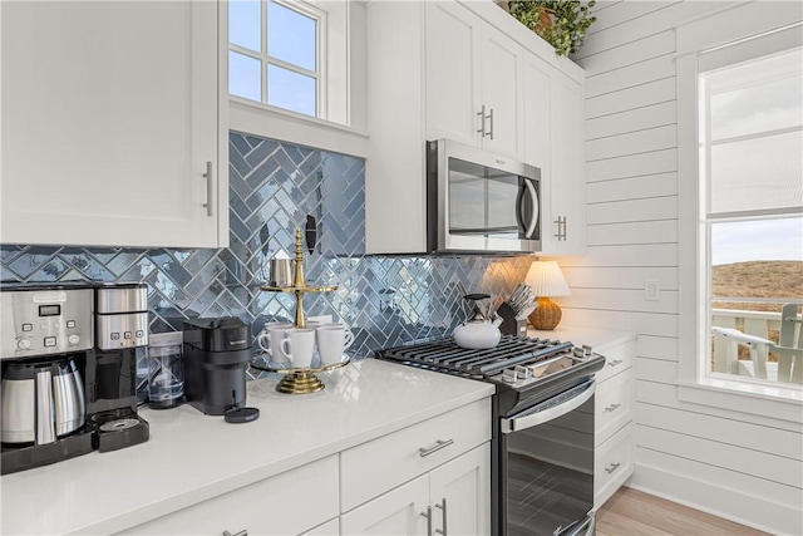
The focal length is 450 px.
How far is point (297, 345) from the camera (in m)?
1.364
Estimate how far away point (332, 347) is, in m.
1.453
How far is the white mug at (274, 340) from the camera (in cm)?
140.1
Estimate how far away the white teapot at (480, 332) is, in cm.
197.4
